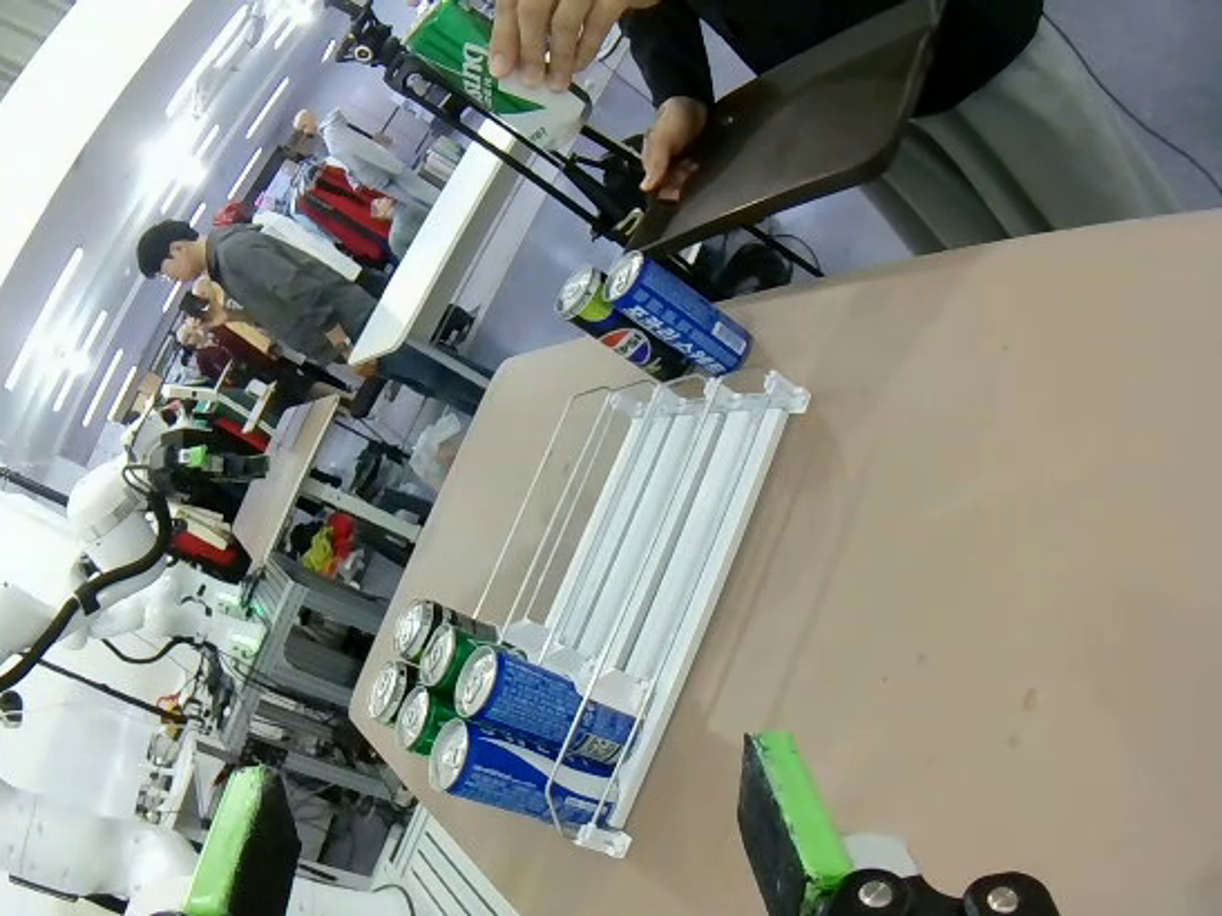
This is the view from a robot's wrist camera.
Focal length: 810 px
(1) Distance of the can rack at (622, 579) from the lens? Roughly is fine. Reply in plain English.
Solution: Approximately 70cm.
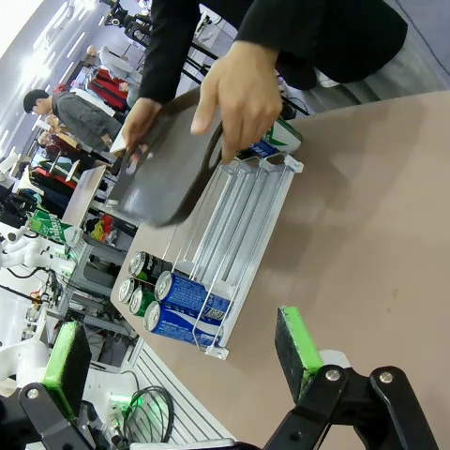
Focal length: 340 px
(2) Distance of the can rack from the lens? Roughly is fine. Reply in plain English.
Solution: Approximately 69cm.
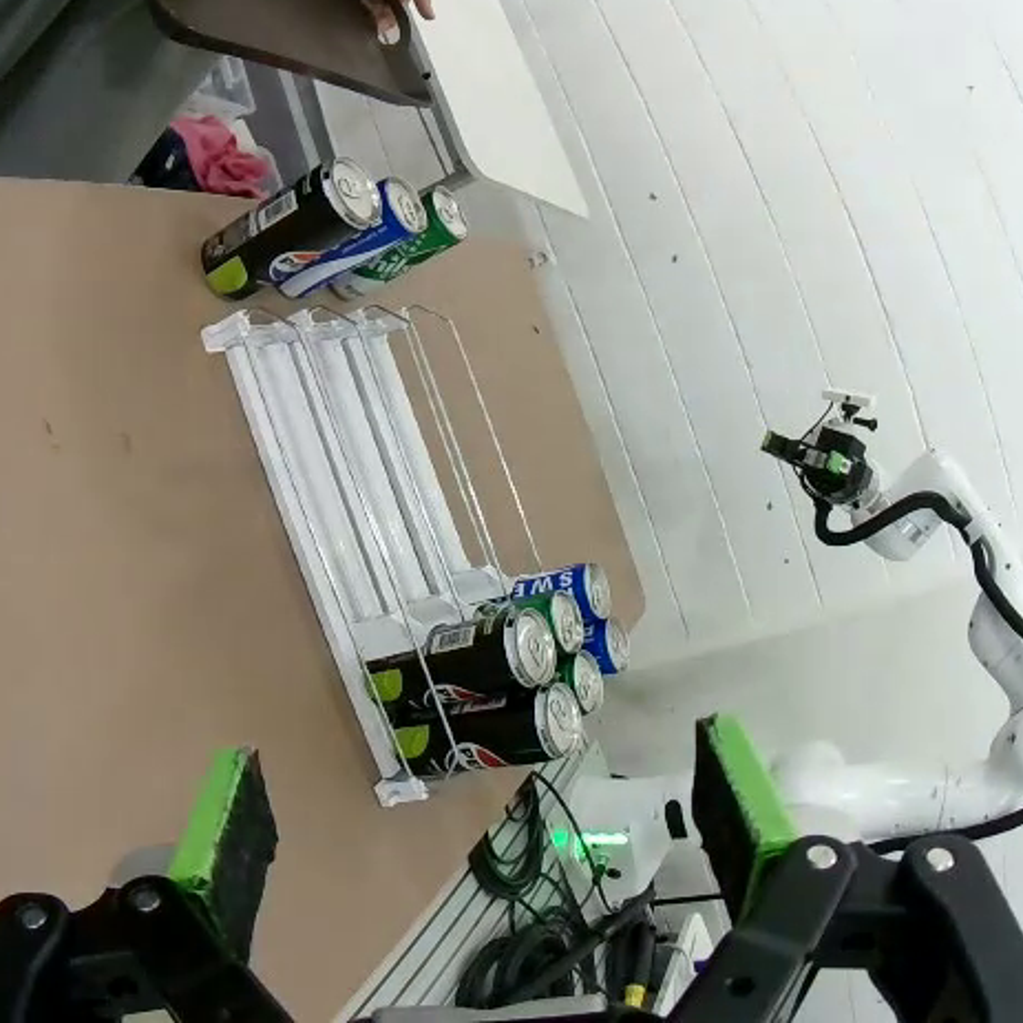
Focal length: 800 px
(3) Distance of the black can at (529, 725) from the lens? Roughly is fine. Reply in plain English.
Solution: Approximately 53cm.
